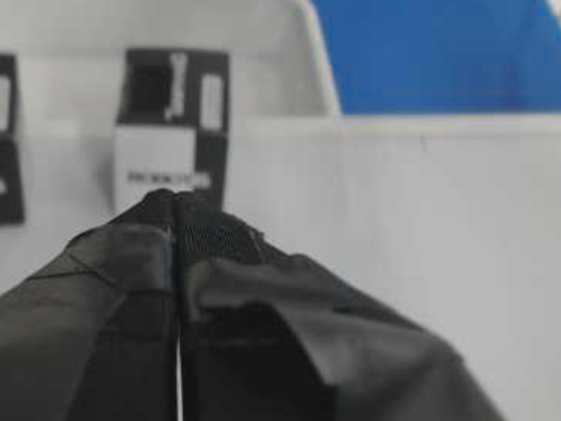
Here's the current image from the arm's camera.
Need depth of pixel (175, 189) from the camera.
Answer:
Approximately 425 mm.
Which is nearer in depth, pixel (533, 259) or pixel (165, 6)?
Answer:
Pixel (533, 259).
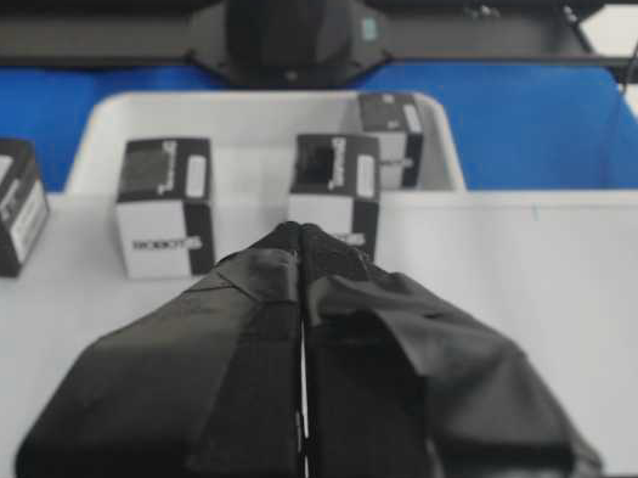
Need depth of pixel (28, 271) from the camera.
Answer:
Approximately 431 mm.
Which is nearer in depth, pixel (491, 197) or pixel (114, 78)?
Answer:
Pixel (491, 197).
